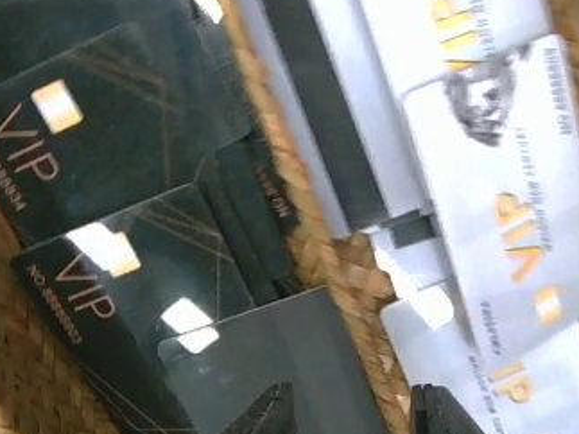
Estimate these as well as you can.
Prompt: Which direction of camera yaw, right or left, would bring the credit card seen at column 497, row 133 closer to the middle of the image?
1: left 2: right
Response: 2

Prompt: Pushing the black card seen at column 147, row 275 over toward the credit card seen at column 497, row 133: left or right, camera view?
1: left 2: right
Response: 2

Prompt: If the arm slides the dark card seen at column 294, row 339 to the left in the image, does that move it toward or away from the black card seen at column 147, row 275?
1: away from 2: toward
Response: 2

